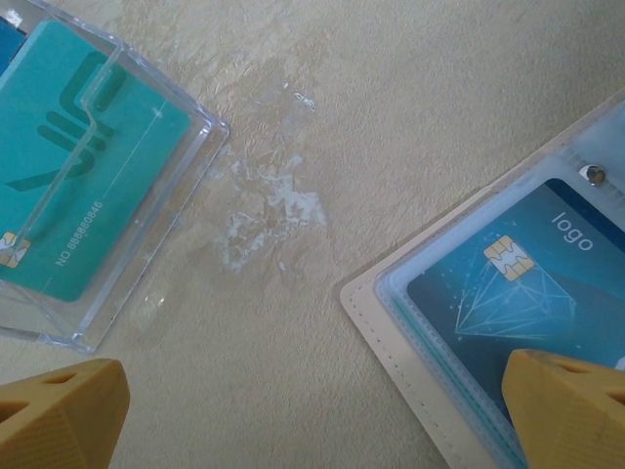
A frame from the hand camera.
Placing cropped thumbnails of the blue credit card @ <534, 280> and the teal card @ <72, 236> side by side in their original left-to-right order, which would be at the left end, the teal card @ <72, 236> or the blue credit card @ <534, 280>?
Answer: the teal card
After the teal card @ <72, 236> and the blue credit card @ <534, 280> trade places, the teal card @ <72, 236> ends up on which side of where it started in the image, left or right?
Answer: right
